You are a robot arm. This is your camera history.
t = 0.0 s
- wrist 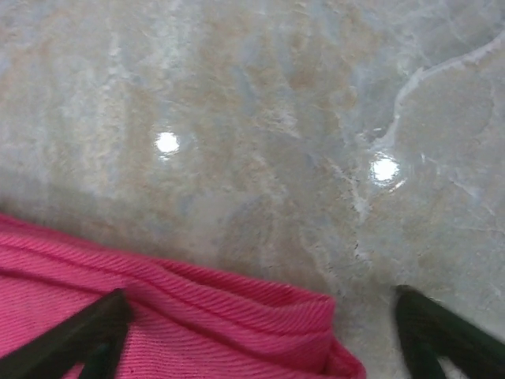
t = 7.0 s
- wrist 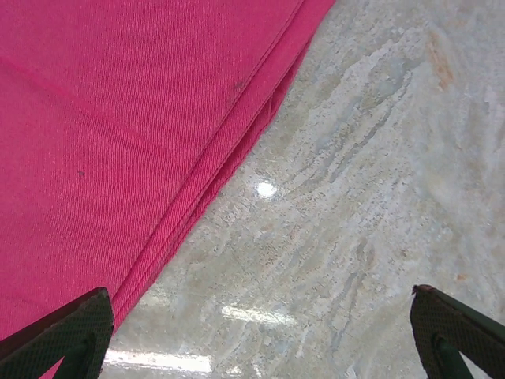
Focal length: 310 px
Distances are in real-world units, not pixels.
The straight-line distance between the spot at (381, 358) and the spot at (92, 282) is 244 mm.
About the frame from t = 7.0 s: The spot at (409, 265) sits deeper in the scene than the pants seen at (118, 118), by 52 mm.
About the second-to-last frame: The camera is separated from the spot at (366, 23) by 90 mm.
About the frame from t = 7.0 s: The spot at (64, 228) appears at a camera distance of 216 mm.
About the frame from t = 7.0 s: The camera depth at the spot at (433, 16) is 295 mm.
